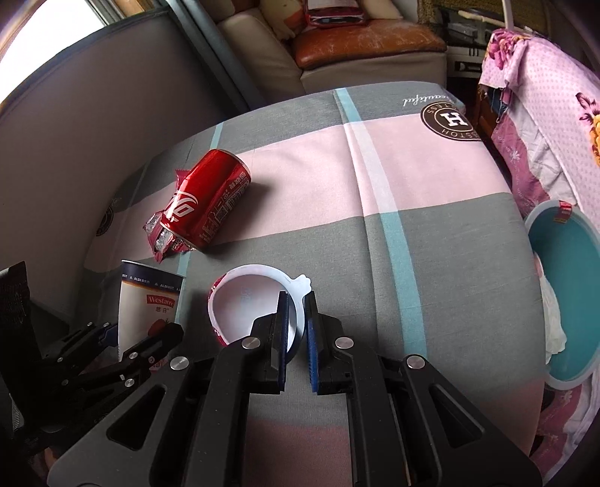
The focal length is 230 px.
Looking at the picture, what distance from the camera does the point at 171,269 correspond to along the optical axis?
0.756ft

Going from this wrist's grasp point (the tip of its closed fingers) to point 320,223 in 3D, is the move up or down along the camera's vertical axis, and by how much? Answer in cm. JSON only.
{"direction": "up", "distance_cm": 5.2}

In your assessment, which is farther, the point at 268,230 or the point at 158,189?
the point at 158,189

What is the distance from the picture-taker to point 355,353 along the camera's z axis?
71mm

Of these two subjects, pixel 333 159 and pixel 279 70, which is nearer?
pixel 333 159

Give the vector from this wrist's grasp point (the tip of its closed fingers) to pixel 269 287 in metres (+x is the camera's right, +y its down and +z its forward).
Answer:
(-0.017, -0.010, 0.004)

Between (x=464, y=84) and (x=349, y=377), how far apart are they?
1.472 meters

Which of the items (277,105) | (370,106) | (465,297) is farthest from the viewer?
(277,105)

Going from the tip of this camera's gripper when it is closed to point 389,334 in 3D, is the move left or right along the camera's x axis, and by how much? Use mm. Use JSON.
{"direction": "right", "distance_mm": 59}

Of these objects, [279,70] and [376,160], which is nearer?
[376,160]

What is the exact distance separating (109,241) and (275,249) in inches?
14.44

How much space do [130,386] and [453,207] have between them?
0.249 metres

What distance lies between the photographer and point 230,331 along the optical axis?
132 mm

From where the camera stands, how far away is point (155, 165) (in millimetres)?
390

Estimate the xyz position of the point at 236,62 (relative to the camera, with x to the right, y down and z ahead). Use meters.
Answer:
(-0.214, -0.639, 0.620)

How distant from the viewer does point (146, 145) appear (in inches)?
20.07

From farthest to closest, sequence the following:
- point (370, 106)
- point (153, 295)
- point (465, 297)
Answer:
point (370, 106) → point (153, 295) → point (465, 297)

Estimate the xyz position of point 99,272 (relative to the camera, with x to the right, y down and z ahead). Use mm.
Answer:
(-361, 57, 305)

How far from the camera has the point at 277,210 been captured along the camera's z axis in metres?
0.214

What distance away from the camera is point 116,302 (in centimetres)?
24.9

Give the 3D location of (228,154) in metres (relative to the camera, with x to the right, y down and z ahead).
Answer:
(-0.064, -0.084, 0.203)

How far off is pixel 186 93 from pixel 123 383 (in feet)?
3.027

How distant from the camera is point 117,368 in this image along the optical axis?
93mm

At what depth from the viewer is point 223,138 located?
1.059ft

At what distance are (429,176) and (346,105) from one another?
0.156 metres

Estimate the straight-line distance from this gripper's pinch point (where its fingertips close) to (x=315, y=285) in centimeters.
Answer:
4.0

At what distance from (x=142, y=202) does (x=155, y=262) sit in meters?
0.164
